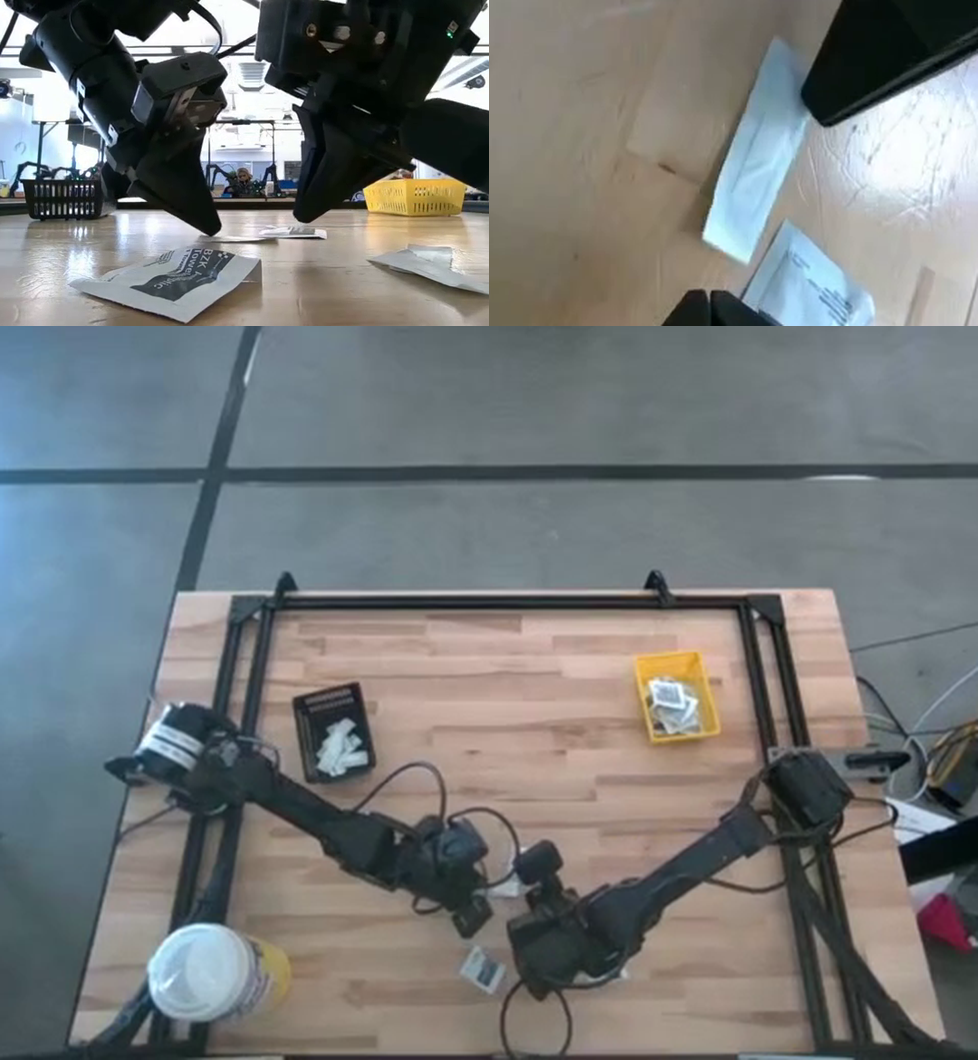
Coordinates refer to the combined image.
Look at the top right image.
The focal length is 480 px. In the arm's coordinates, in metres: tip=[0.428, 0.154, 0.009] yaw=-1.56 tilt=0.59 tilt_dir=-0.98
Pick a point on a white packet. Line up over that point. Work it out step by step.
White packet: at (812, 300)
Where the gripper would land: (681, 303)
Gap right in the picture ~ 0.048 m
Gap up in the picture ~ -0.004 m
Picture right, in the arm's axes = (cos(yaw), sin(yaw)) = (cos(-1.56), sin(-1.56)) = (0.011, -1.000)
Picture up, in the arm's axes = (-sin(yaw), cos(yaw)) = (1.000, 0.011)
Move = gap right * picture right + gap up * picture up = 0.048 * (0.011, -1.000) + (-0.004) * (1.000, 0.011) = (-0.003, -0.048) m
New position = tip + move = (0.428, 0.154) + (-0.003, -0.048) = (0.425, 0.106) m
Length of the move = sqrt((-0.003)**2 + (-0.048)**2) = 0.048 m
Already lined up (within 0.02 m)? 0.048 >= 0.02, so no
